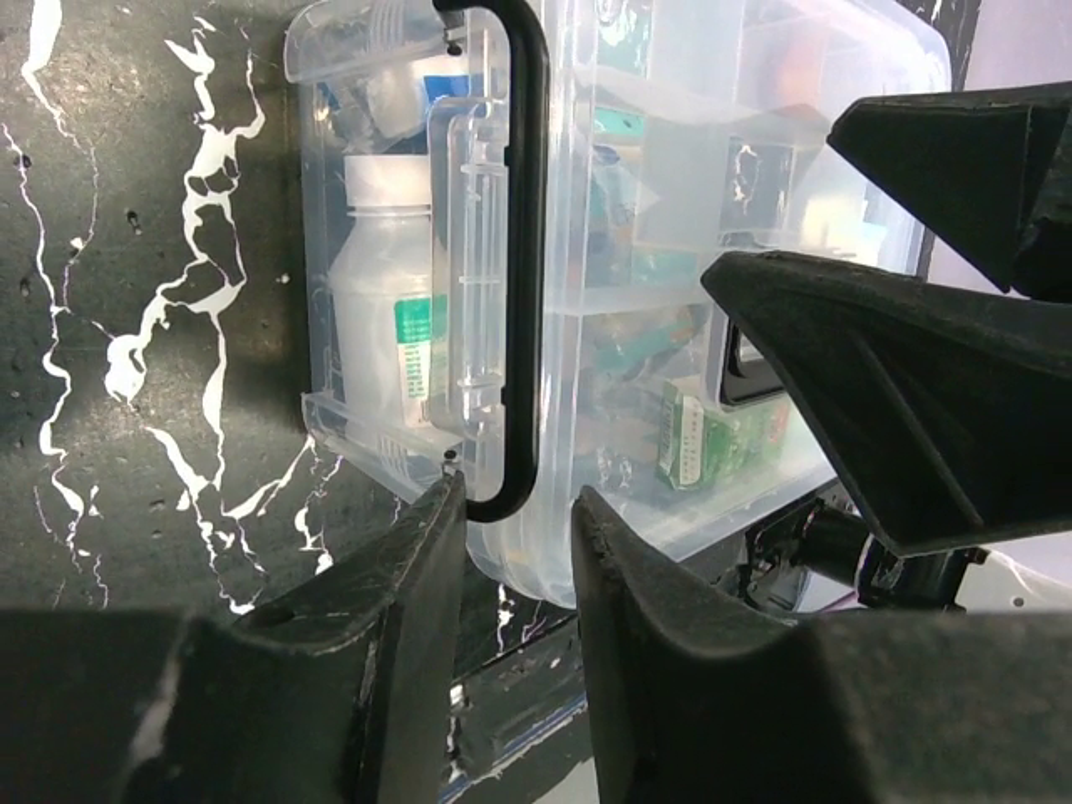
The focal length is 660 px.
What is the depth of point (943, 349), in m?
0.125
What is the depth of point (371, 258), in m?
0.210
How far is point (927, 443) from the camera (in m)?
0.136
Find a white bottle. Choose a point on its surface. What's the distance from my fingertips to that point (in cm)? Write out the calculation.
Where the fingertips would meet: at (515, 490), depth: about 14.9 cm
White bottle: at (381, 268), depth: about 20.9 cm
Ahead = object depth - fingertip depth = 20.9 - 14.9 = 6.0 cm
Right of the fingertips: about -4.4 cm
Down from the fingertips: about -6.3 cm
Distance = sqrt(ahead^2 + right^2 + down^2) = sqrt(6.0^2 + (-4.4)^2 + (-6.3)^2) = 9.7 cm
